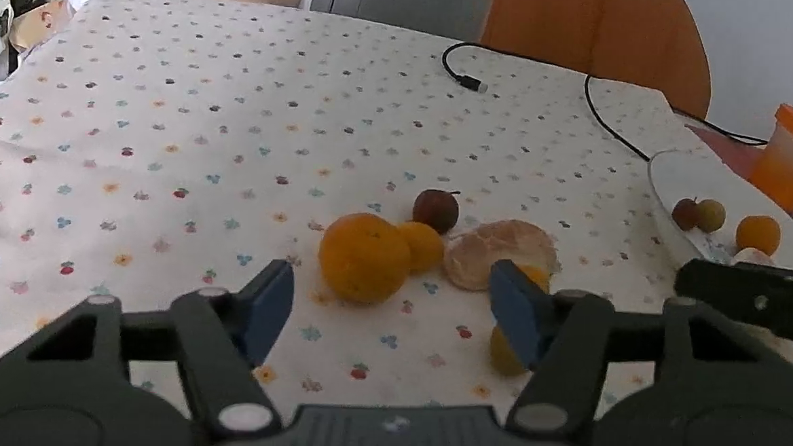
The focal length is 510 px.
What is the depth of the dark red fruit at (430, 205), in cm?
27.6
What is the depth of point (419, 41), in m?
0.532
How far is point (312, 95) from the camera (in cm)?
36.2
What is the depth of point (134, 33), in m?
0.369
